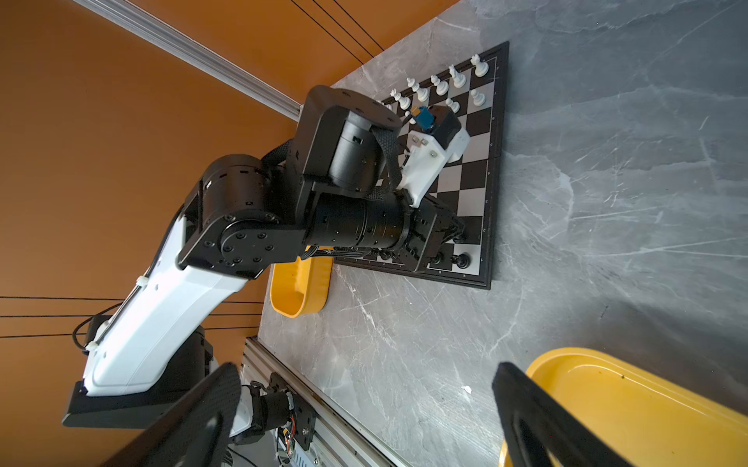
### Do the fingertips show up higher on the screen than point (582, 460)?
yes

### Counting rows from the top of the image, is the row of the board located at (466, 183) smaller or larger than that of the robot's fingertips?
smaller

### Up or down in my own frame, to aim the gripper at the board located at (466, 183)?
down

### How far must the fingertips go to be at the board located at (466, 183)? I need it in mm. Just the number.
320

